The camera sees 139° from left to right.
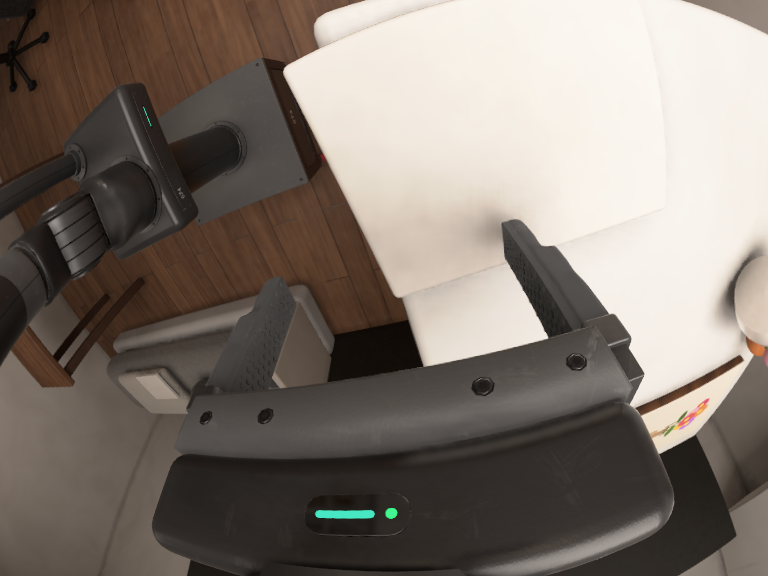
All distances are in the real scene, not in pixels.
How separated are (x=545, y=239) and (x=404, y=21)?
5.19 inches

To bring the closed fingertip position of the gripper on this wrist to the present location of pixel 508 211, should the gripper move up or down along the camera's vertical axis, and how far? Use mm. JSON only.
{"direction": "up", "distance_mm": 28}

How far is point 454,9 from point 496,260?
13.0cm

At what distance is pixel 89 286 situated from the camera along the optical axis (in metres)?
1.646

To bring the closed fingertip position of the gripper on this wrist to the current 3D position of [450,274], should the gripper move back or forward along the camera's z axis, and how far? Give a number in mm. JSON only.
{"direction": "forward", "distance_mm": 20}

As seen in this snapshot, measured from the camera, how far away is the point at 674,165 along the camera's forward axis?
0.459 ft

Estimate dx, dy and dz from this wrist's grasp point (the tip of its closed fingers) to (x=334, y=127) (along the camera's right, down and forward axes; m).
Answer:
(-0.026, -0.061, -0.025)

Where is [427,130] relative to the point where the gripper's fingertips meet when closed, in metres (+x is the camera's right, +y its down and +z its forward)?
(0.016, -0.060, -0.024)

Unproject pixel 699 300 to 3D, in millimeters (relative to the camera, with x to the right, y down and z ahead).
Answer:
(316, 13, 206)

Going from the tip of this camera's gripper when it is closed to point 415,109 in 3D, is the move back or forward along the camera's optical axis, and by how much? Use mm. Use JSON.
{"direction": "back", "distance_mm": 30}

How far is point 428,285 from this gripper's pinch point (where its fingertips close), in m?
0.034

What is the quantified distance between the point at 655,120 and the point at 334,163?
179mm

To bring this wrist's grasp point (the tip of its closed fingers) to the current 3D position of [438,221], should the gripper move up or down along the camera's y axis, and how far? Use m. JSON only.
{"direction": "up", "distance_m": 0.023}

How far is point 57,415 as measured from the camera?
4.583 ft

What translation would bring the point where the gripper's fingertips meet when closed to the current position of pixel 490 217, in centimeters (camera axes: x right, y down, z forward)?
(5.1, -2.5, 0.0)

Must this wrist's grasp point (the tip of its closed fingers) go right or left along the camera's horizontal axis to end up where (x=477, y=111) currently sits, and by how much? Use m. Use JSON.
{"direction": "right", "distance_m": 0.038}

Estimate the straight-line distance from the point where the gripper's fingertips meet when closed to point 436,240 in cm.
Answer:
2.9

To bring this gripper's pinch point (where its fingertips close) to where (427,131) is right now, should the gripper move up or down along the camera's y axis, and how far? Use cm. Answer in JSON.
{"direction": "up", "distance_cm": 5.9}

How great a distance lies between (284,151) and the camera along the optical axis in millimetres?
936

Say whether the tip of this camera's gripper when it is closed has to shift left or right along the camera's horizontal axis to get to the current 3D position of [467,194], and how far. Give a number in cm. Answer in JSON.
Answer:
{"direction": "right", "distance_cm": 3.7}
